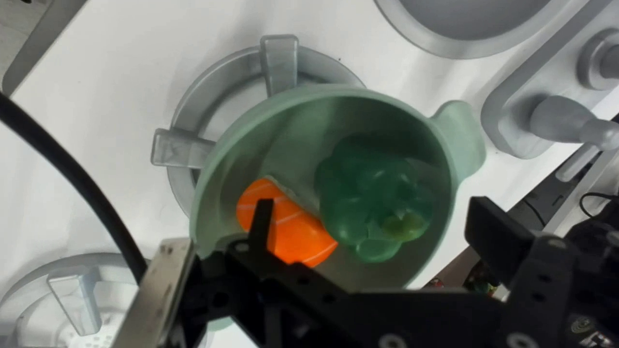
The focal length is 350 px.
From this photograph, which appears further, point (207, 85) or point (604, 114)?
point (604, 114)

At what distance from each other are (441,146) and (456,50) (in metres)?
0.096

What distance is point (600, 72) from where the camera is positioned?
8.56 inches

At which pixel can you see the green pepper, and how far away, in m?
(367, 188), 0.150 m

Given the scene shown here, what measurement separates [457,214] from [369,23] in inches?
6.02

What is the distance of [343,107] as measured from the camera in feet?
0.529

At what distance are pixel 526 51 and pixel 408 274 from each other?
16.3 centimetres

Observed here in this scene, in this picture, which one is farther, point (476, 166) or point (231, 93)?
point (231, 93)

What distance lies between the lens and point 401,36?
0.203 meters

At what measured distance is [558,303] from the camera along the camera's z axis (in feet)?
0.270

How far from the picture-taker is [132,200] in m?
0.206

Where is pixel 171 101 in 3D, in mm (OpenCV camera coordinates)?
(-73, -39, 188)

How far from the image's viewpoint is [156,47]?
0.176 metres

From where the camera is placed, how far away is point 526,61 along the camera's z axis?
0.224 m

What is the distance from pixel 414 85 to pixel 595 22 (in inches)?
4.33

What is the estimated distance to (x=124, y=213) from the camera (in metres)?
0.208

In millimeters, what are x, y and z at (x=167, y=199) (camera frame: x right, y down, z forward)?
(-84, 15, 210)

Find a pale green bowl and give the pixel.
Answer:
(314, 92)

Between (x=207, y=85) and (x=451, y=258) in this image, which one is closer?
(x=207, y=85)
